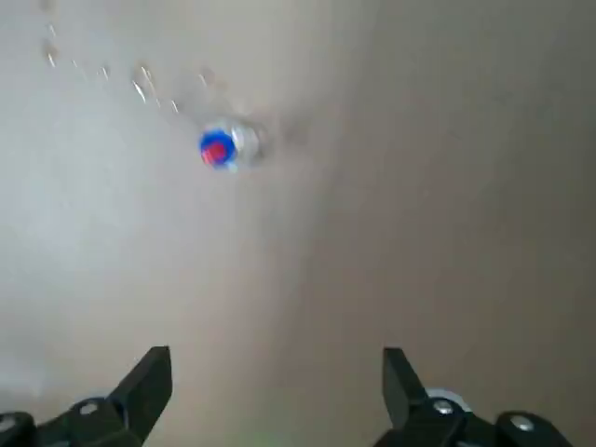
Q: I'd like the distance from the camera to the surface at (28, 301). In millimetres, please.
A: about 527 mm
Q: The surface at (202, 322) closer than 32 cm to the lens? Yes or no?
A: no
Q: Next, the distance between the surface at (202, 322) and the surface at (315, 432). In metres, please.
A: about 0.254 m
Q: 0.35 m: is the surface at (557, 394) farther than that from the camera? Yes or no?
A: yes
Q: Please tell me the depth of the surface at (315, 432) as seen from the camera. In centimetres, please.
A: about 56.8 cm
